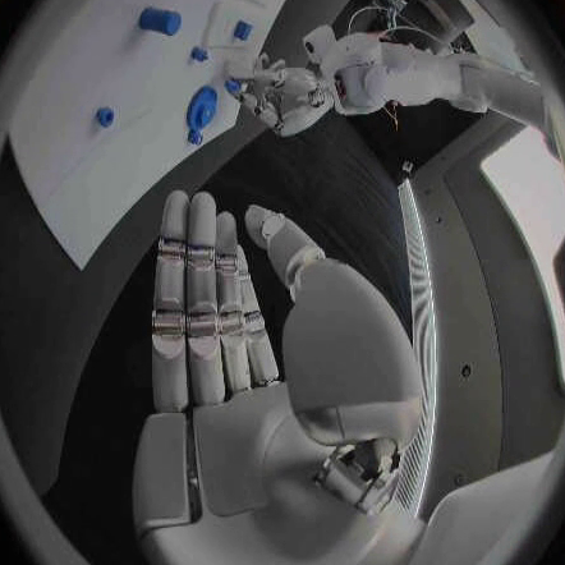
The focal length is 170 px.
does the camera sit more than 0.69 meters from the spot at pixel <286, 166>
Yes

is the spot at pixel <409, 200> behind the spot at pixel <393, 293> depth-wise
Yes

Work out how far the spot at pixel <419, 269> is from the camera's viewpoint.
Roughly 1.67 meters from the viewpoint.

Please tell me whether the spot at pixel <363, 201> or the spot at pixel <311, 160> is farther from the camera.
My answer is the spot at pixel <363, 201>.

